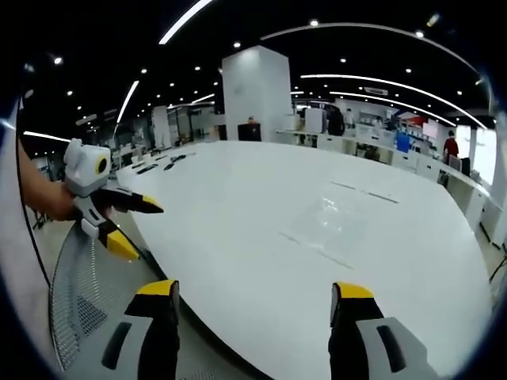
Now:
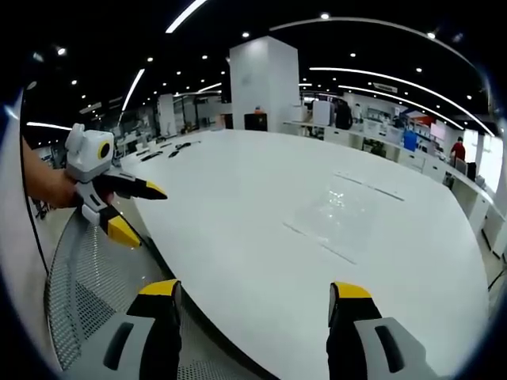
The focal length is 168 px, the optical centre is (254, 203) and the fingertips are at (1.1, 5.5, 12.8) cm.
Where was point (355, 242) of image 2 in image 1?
[351, 247]
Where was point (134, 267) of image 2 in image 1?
[133, 280]
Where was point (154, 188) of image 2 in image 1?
[151, 202]
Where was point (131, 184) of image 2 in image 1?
[128, 199]
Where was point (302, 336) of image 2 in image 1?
[300, 340]
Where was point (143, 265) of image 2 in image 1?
[142, 277]
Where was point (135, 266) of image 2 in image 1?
[133, 278]
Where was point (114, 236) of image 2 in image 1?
[113, 249]
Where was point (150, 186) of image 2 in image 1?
[147, 200]
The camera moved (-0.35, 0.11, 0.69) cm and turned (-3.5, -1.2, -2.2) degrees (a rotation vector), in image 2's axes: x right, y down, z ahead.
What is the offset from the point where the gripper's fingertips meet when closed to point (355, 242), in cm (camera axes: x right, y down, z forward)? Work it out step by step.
Same point in image 1: (351, 247)
Lens distortion: too large to triangulate
Estimated depth ≈ 27.6 cm
Right of the camera ≈ 19.6 cm
Down from the camera ≈ 7.6 cm
From the fingertips = (right, down, depth) − fingertips = (19.6, 7.6, 27.6) − (1.1, 5.5, 12.8) = (18.5, 2.1, 14.8) cm
If I closed now, would that point be between the fingertips? no
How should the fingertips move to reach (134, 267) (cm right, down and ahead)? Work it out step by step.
Same point in image 1: (133, 280)
Lens distortion: too large to triangulate
Estimated depth ≈ 21.5 cm
Right of the camera ≈ -20.3 cm
Down from the camera ≈ 11.0 cm
From the fingertips = (right, down, depth) − fingertips = (-20.3, 11.0, 21.5) − (1.1, 5.5, 12.8) = (-21.4, 5.5, 8.7) cm
If I closed now, would that point be between the fingertips? no
